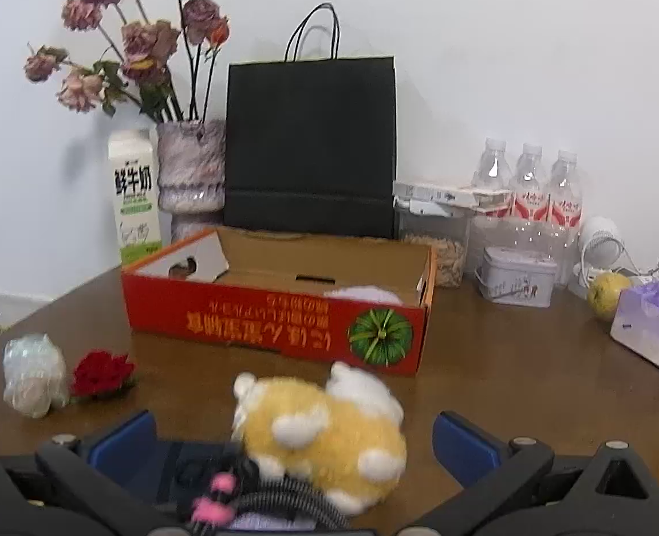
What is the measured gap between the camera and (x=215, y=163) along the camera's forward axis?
0.63 m

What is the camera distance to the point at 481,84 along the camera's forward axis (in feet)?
2.02

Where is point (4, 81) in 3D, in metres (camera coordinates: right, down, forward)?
(-0.800, -0.506, 0.769)

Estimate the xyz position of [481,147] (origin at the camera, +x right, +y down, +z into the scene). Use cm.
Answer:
(24.9, -20.1, 64.8)

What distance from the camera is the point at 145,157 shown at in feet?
2.00

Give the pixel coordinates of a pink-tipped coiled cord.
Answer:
[238,496]

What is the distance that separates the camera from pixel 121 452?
9.4cm

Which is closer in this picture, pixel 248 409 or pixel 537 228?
pixel 248 409

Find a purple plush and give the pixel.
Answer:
[361, 294]

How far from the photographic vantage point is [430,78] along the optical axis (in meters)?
0.63

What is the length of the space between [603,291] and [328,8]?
0.60m

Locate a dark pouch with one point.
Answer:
(181, 470)

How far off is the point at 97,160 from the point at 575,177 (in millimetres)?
905

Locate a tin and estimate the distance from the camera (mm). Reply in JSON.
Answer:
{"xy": [516, 276], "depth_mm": 556}

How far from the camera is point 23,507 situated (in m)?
0.05

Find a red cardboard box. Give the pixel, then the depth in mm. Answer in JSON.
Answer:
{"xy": [278, 324], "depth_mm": 400}

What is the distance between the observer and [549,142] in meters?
0.62

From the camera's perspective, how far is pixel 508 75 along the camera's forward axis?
60.1cm

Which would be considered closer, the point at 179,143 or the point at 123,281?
the point at 123,281

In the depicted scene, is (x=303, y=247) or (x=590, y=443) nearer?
(x=590, y=443)

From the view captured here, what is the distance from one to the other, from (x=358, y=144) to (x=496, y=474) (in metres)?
0.54

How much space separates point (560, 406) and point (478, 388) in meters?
0.08

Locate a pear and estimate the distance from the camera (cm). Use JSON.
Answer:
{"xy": [607, 294], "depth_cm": 49.2}
